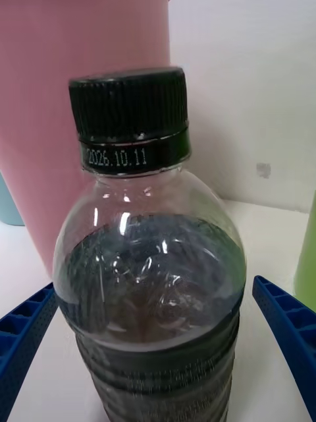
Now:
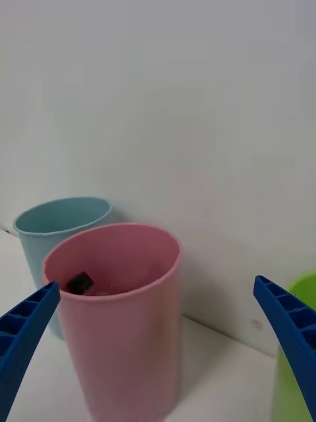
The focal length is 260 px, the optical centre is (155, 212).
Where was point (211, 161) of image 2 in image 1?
out of view
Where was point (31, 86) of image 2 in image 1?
out of view
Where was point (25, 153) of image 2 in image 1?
out of view
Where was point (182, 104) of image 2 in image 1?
out of view
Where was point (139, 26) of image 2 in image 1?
out of view
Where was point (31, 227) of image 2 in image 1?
out of view
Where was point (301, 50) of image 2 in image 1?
out of view
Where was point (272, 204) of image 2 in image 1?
out of view
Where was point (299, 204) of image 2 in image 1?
out of view
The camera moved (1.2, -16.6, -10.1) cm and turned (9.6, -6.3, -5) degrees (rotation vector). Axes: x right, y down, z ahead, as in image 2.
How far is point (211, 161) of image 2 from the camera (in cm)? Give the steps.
Match in image 1: out of view, so can't triangulate
Depth: about 35.7 cm
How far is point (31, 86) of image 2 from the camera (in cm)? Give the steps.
Match in image 1: out of view, so can't triangulate
Depth: about 53.1 cm
